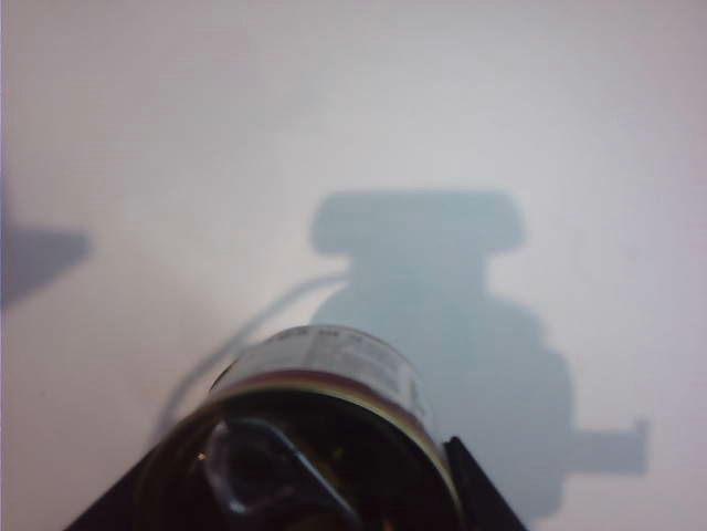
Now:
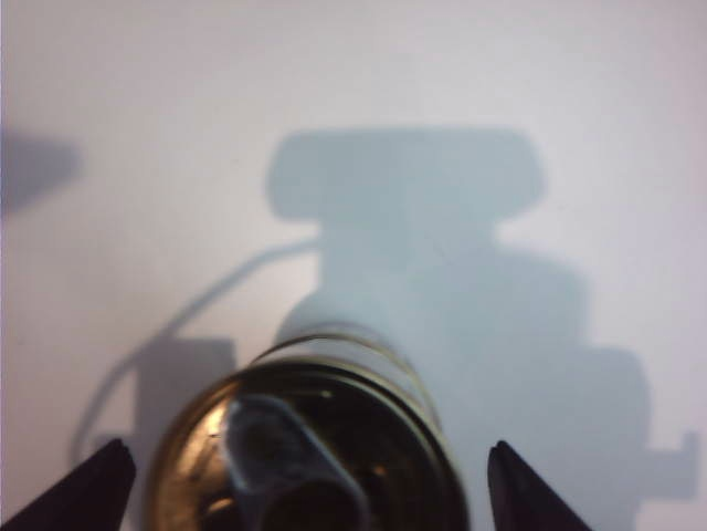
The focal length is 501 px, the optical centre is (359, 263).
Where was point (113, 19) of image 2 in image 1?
[110, 147]
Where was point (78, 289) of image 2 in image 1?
[94, 346]
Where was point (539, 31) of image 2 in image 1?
[413, 125]
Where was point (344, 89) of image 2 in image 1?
[279, 179]
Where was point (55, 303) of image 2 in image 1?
[77, 359]
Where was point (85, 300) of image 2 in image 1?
[100, 354]
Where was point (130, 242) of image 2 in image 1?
[131, 307]
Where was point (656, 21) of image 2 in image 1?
[495, 108]
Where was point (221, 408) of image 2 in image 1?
moved
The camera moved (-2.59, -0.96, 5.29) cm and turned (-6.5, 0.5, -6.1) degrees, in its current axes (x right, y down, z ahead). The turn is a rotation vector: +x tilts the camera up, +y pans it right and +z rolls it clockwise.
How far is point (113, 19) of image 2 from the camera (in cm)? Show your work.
Same point in image 1: (110, 147)
Lens distortion: small
With the camera's turn undone = (110, 147) rotated by (6.5, -0.5, 6.1) degrees = (113, 57)
Disparity in y = 57 - 19 = 38 px
Pixels from centre = 57 - 263 = -206 px
Depth = (focal length * move down - pixels from centre * move ahead) / disparity = (501 * (-0.96) - (-206) * 5.29) / 38 = (-480.96 - (-1089.74)) / 38 = 608.78 / 38 = 16.0 cm
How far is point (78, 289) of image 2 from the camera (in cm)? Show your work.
Same point in image 1: (94, 346)
Lens distortion: small
With the camera's turn undone = (94, 346) rotated by (6.5, -0.5, 6.1) degrees = (87, 260)
Disparity in y = 260 - 289 = -29 px
Pixels from centre = 260 - 263 = -3 px
Depth = (focal length * move down - pixels from centre * move ahead) / disparity = (501 * (-0.96) - (-3) * 5.29) / (-29) = (-480.96 - (-15.87)) / (-29) = -465.09 / (-29) = 16.0 cm
